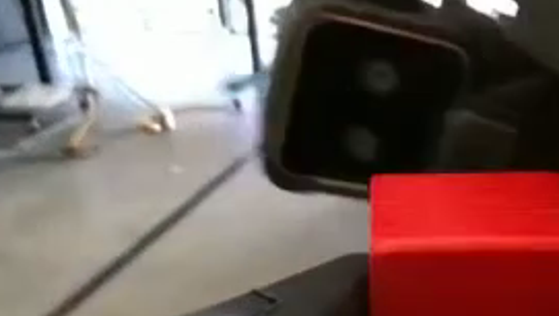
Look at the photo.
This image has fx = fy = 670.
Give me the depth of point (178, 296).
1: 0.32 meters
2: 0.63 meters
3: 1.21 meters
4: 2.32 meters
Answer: 4
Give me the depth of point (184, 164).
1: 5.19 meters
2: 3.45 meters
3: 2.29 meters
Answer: 2
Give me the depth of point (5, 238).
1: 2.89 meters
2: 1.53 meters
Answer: 1
